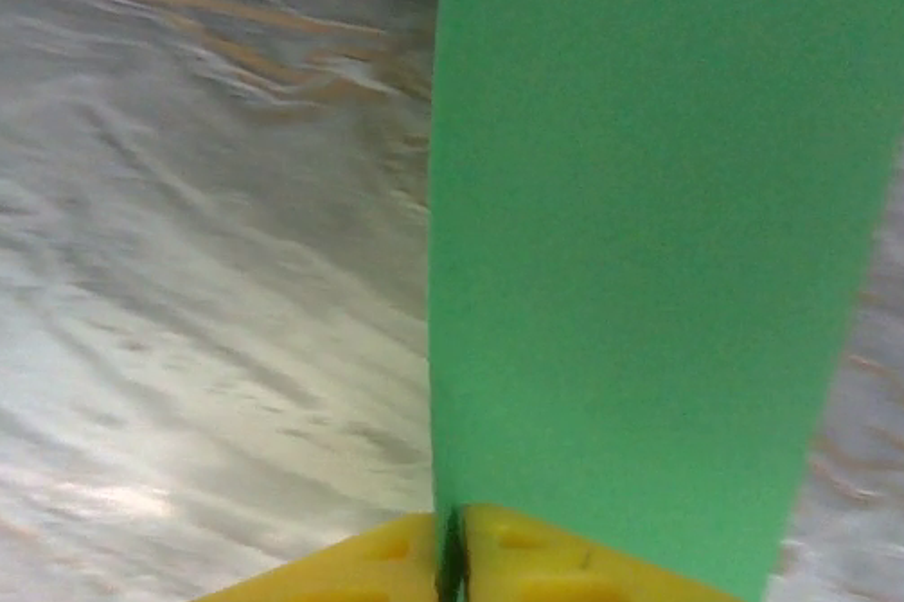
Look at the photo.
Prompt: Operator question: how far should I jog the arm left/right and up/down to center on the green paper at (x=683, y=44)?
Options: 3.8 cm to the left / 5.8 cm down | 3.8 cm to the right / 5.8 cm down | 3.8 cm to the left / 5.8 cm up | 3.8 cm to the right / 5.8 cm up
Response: 3.8 cm to the right / 5.8 cm up

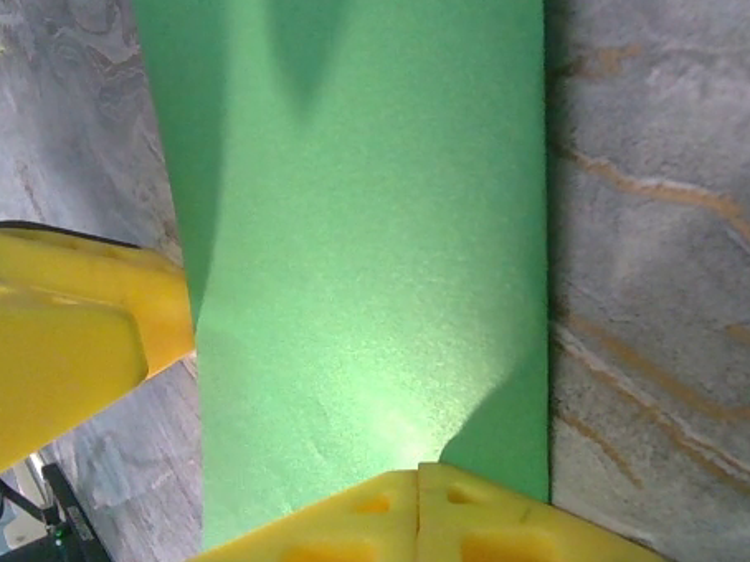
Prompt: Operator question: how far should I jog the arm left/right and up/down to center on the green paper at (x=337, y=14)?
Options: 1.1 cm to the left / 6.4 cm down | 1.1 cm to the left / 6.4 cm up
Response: 1.1 cm to the left / 6.4 cm up

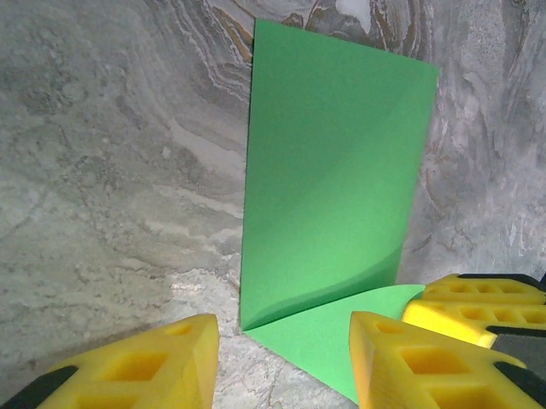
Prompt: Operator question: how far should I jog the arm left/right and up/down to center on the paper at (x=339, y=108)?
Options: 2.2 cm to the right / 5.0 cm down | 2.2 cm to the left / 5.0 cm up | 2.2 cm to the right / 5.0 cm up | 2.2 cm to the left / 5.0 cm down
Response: 2.2 cm to the right / 5.0 cm up

